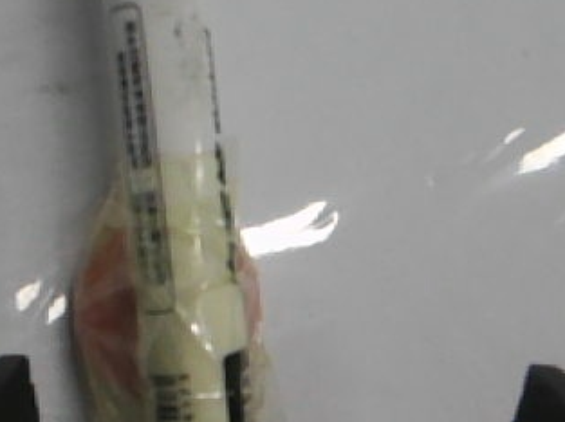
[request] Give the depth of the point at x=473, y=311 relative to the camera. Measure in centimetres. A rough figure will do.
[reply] 16 centimeters
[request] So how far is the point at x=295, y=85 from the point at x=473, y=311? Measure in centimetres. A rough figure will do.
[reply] 5 centimeters
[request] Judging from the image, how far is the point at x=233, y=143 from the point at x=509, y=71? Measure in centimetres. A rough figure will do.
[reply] 5 centimeters
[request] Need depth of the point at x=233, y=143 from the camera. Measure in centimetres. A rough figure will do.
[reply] 14 centimeters
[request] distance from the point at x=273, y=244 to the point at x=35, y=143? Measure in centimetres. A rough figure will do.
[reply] 4 centimeters
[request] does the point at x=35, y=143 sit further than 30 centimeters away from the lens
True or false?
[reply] False
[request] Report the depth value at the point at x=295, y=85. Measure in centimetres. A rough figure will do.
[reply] 15 centimeters
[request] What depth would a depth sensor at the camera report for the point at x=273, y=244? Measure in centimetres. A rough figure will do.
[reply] 15 centimeters
